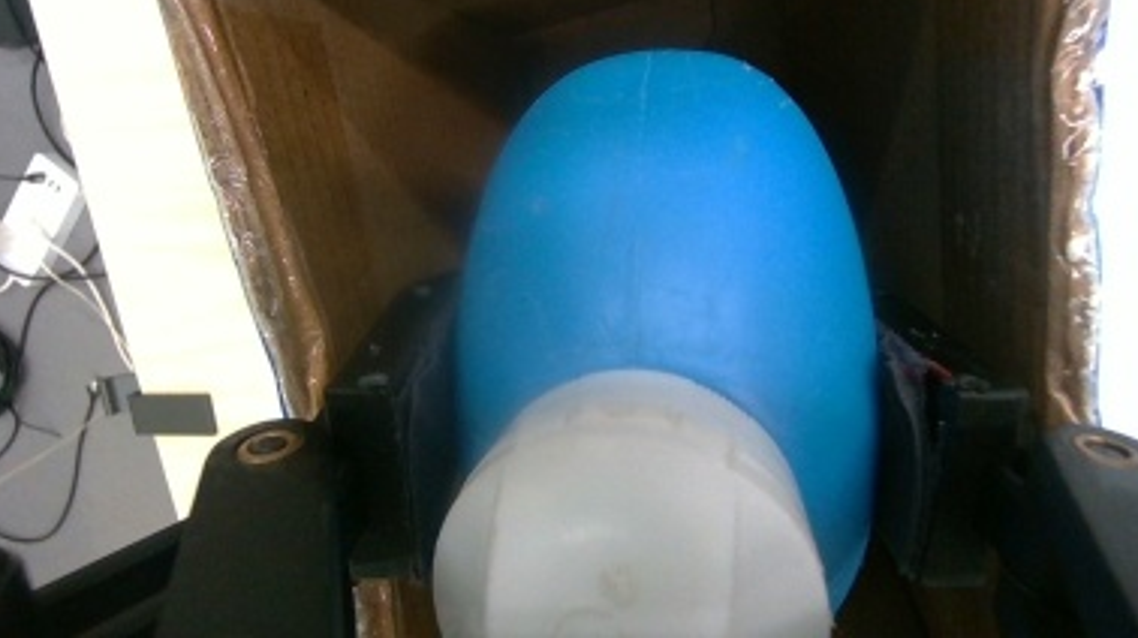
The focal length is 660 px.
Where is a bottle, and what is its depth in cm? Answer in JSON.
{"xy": [669, 377], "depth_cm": 6.8}
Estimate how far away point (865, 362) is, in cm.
7.9
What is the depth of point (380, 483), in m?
0.070
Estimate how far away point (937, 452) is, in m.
0.068
